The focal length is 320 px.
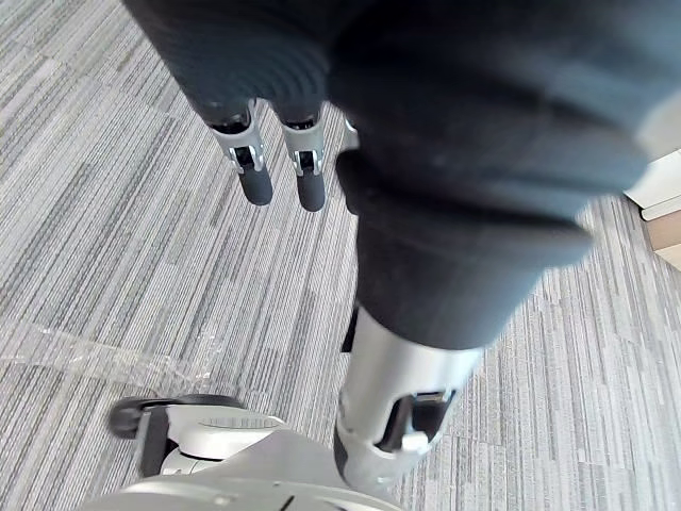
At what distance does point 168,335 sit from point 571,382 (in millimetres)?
1241

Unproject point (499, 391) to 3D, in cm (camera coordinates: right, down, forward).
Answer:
(41.6, 35.7, 90.3)

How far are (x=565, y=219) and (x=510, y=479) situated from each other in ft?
3.380

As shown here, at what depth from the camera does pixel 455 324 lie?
6.1 centimetres

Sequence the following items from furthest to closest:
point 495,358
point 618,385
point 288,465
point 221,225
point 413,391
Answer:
point 618,385 → point 495,358 → point 221,225 → point 288,465 → point 413,391

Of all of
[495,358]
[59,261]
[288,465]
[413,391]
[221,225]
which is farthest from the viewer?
[495,358]

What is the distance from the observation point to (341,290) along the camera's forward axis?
741mm

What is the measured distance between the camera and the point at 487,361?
2.992 ft

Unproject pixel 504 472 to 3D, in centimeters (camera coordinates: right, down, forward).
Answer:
(39.3, 53.3, 82.5)

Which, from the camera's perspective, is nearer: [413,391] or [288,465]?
[413,391]

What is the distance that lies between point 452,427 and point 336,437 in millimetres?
760

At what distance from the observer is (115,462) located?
19.06 inches

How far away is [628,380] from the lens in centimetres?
132.6

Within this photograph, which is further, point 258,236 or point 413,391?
point 258,236

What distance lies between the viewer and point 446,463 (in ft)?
2.423

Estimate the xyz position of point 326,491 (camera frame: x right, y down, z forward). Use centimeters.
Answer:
(-1.2, 10.9, 15.4)

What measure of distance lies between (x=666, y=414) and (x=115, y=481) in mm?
2036

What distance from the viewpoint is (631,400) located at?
1294 mm

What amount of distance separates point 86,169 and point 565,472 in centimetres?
141.1

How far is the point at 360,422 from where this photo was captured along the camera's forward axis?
11.3cm

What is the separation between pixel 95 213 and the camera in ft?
1.814

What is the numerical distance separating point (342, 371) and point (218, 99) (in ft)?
2.188
